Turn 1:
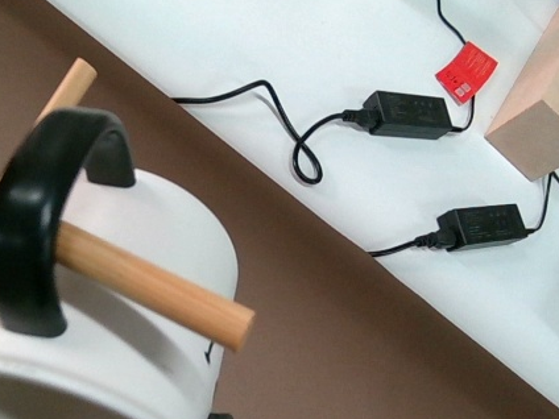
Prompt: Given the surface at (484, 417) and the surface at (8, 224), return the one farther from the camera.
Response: The surface at (484, 417) is deeper.

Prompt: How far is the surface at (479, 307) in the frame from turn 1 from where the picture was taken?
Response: Estimated at 24.0 in.

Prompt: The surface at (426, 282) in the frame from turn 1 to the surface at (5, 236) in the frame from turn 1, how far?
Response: Roughly 21.6 in.

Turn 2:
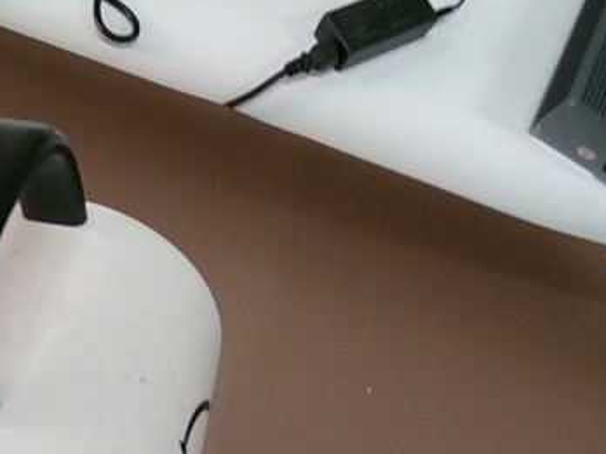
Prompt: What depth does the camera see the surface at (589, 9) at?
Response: About 29.4 in from the camera.

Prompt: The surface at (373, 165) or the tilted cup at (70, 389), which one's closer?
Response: Closer: the tilted cup at (70, 389)

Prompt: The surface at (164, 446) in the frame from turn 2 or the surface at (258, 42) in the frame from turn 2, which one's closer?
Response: The surface at (164, 446) in the frame from turn 2, it seems.

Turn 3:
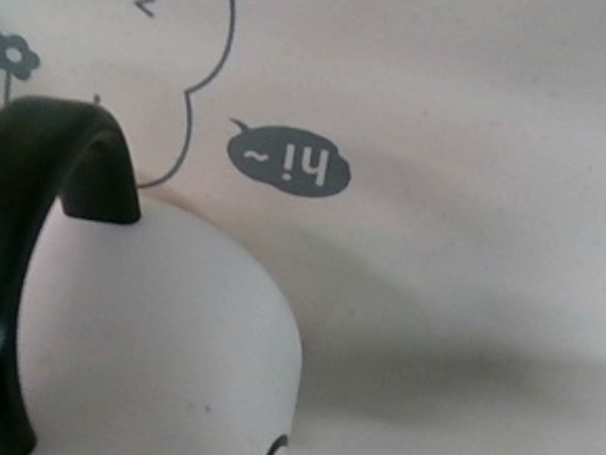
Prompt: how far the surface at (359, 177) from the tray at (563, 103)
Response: Estimated: 1.8 in.

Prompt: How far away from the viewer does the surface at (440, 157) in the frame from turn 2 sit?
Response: It's roughly 25.5 in from the lens.

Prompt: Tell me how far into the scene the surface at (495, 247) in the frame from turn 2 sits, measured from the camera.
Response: 24.3 in.

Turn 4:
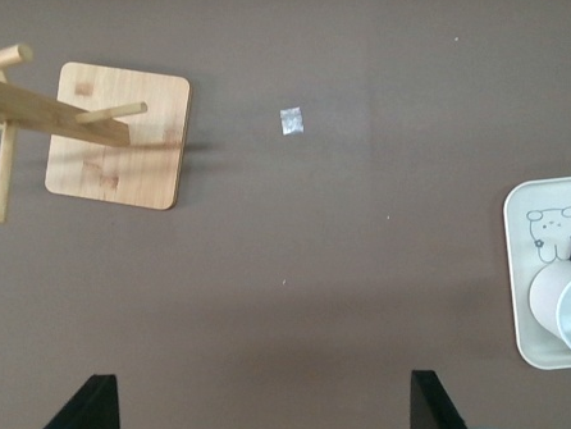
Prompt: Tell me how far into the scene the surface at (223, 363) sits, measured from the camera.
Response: Somewhere near 23.8 in.

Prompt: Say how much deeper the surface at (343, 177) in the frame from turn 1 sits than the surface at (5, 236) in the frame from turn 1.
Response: Close to 19.8 in.

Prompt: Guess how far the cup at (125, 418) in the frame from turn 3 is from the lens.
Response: The depth is 5.1 in.

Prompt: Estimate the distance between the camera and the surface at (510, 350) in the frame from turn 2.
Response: Maybe 23.0 in.

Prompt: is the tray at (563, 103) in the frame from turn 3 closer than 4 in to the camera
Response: nope

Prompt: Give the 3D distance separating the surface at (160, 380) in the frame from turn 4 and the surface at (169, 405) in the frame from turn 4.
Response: Roughly 1.2 in in a straight line.

